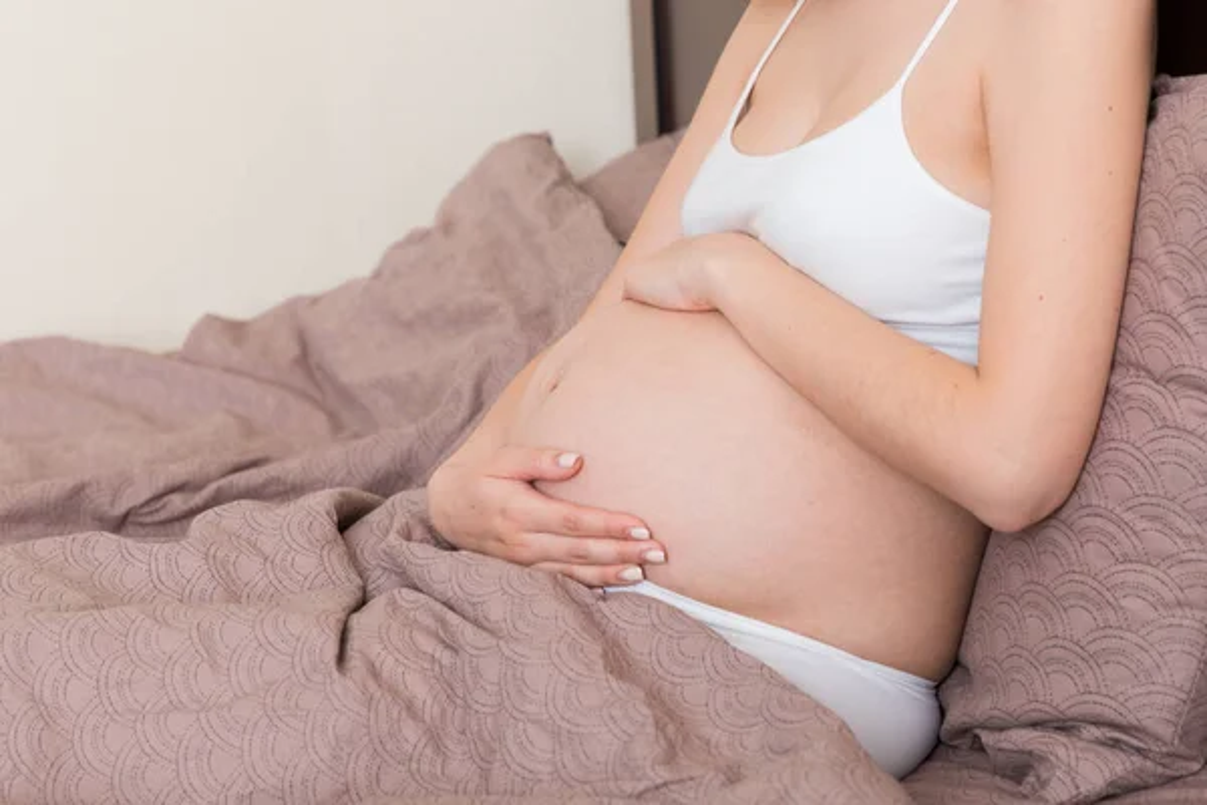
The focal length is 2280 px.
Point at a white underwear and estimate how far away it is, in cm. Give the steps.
Position in the image: (833, 683)
Edge pixels: (620, 586), (934, 739)
Apparent size = sqrt((934 - 620)^2 + (739 - 586)^2) = 349 px
Real size: about 23.0 cm
Distance = focal length * real size / apparent size = 2280 * 23.0 / 349 = 150.3 cm
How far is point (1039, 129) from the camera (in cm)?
137.4
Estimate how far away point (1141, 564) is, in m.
1.42
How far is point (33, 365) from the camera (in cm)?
216.8
